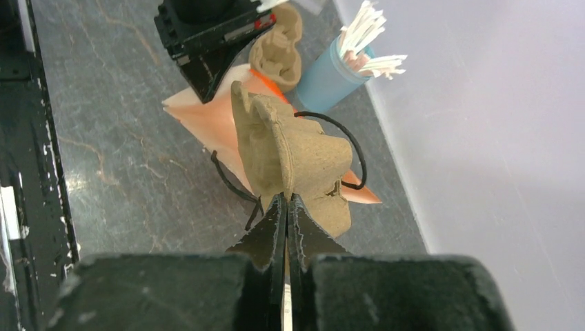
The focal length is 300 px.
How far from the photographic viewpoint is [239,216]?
53.8 centimetres

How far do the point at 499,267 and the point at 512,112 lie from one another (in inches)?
13.22

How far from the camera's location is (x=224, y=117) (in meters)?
0.35

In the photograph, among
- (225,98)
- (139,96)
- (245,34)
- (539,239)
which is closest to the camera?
(245,34)

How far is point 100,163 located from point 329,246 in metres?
0.48

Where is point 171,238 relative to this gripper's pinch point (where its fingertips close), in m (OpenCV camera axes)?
(-0.188, 0.098, 0.321)

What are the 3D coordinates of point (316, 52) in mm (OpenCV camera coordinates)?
(67, -296, 770)

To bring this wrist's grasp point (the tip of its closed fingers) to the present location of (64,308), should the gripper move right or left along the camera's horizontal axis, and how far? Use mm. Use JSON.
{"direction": "left", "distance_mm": 21}

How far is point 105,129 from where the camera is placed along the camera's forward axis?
0.47m

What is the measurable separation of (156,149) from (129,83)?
126 mm

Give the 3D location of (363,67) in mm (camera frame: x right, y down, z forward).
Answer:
(136, -185, 559)

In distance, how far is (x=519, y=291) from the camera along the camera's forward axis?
624mm

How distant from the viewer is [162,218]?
0.47 metres

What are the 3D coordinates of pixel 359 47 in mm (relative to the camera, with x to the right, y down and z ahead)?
(140, -244, 611)

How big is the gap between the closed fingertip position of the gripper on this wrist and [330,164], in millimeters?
30

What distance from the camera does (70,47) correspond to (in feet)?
1.57

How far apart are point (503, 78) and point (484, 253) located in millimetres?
381

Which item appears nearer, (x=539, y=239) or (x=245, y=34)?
(x=245, y=34)

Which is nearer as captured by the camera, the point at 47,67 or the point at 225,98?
the point at 225,98

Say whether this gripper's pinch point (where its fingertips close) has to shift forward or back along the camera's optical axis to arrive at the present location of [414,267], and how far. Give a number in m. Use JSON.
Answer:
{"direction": "back", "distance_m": 0.117}

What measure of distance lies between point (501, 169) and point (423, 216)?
218 mm

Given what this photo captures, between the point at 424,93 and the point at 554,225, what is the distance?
37.7 centimetres

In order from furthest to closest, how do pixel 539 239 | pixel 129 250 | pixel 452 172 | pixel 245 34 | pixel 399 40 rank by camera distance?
1. pixel 399 40
2. pixel 452 172
3. pixel 539 239
4. pixel 129 250
5. pixel 245 34

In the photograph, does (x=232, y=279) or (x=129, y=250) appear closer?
(x=232, y=279)

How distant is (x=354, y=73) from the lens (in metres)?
0.57

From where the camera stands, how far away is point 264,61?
0.63m

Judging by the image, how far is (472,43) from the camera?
2.051 ft
